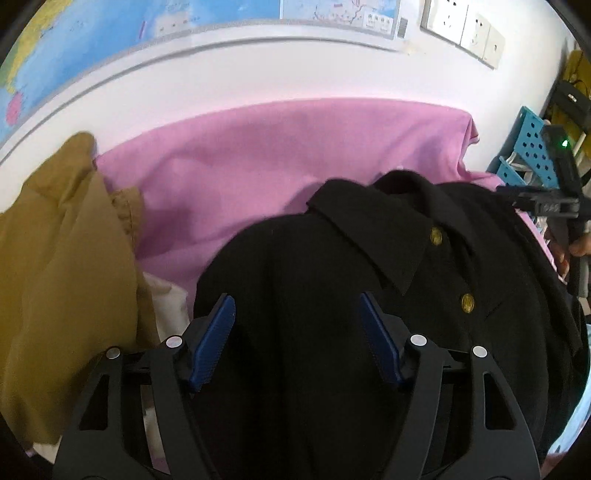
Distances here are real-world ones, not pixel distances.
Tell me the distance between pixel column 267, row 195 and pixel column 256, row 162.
Around 1.5in, point to point.

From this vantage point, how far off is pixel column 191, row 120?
7.0in from the camera.

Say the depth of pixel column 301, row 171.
The camera is 9.8in from pixel column 301, row 171.

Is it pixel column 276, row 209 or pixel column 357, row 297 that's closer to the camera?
That's pixel column 357, row 297.

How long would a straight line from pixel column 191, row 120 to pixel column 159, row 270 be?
I get 6.3in.

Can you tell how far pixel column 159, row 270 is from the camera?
Somewhere near 8.5in.

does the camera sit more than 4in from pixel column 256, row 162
yes

